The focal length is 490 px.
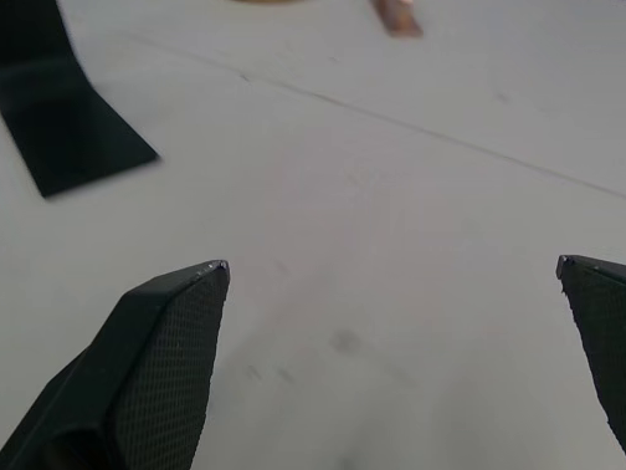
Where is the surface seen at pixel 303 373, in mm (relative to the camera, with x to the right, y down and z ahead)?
(-3, 43, 152)

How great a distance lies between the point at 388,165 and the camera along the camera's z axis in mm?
239

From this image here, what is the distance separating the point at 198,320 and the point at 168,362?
15mm

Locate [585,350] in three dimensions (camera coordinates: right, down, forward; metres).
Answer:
(0.052, 0.022, 0.090)

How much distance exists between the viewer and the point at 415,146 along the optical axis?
9.94 inches

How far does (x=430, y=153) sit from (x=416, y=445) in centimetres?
15.6

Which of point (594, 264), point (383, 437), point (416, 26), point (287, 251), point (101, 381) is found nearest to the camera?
point (101, 381)

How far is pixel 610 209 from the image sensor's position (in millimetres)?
218

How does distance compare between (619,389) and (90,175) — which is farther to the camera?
(90,175)

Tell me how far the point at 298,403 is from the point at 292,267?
0.181 feet

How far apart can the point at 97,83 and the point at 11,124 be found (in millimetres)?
55

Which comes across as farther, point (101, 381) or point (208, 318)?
point (208, 318)

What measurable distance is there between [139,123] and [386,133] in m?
0.131

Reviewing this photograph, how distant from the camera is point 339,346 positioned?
6.28 inches

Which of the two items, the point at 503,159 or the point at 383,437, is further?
the point at 503,159

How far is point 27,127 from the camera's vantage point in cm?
25.0

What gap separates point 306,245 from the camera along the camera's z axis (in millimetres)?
194

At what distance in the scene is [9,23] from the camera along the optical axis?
282 millimetres

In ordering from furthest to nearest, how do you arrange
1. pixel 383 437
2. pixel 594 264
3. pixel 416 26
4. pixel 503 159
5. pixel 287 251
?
pixel 416 26 → pixel 503 159 → pixel 287 251 → pixel 383 437 → pixel 594 264

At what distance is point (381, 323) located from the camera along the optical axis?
6.50 inches

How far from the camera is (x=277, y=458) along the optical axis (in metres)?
0.129

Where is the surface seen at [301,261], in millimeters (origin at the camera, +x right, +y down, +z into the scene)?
(-4, 10, 188)

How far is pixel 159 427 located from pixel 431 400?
0.306 feet
